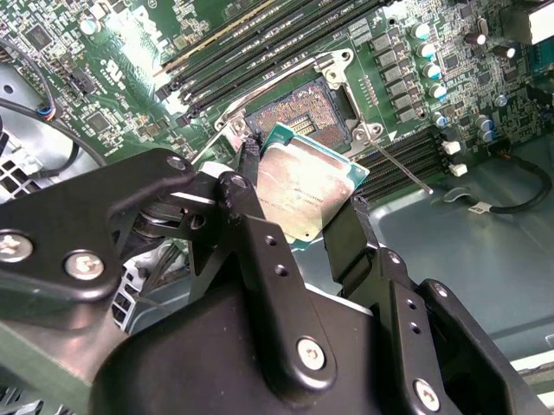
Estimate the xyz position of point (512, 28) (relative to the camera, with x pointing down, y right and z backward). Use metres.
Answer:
(-0.104, 0.138, -0.198)

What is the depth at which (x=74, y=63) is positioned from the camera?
21.7 centimetres

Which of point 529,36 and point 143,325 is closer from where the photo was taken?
point 529,36

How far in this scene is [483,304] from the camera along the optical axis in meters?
0.182

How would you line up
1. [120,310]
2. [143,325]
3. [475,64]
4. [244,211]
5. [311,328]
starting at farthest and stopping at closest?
[143,325], [120,310], [475,64], [244,211], [311,328]

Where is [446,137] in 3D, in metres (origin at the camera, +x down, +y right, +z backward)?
(-0.046, 0.114, -0.228)

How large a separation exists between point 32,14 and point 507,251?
0.314 meters

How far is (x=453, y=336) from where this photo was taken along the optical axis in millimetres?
98

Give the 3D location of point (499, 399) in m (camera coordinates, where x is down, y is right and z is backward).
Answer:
(0.046, 0.053, -0.080)

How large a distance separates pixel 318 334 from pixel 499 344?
147mm

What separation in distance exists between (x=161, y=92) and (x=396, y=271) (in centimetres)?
18.4

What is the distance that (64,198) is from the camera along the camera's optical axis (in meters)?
0.074

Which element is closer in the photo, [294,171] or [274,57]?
[294,171]

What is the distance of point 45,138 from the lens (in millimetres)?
260

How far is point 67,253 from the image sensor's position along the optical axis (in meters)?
0.063

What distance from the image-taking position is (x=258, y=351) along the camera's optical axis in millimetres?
66

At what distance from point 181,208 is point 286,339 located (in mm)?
61

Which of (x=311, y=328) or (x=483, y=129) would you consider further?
(x=483, y=129)

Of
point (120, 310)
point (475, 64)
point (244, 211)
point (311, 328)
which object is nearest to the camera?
point (311, 328)

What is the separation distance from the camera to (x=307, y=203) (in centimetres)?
14.8

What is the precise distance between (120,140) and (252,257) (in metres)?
0.206

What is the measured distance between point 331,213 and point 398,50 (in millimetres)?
129

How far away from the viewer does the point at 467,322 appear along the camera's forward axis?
99mm
